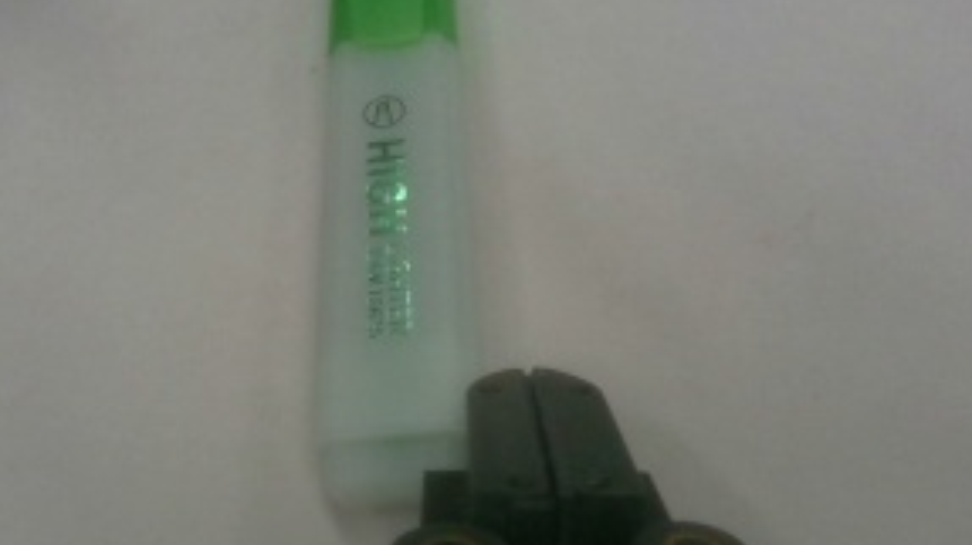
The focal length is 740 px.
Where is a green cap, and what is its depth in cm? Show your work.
Position in the image: (394, 8)
Opposite edges: (333, 10), (452, 10)
Size in pixels = 452 - 333 = 119 px
Physical size ≈ 2.4 cm
Distance = focal length × physical size / size in pixels = 740 × 2.4 / 119 = 14.9 cm
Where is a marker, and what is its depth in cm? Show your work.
Position in the image: (397, 306)
Opposite edges: (322, 237), (468, 243)
Size in pixels = √((468 - 322)² + (243 - 237)²) = 146 px
Physical size ≈ 2.6 cm
Distance = focal length × physical size / size in pixels = 740 × 2.6 / 146 = 13.2 cm
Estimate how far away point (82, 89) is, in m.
0.15
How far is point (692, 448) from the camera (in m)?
0.12
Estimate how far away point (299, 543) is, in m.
0.12
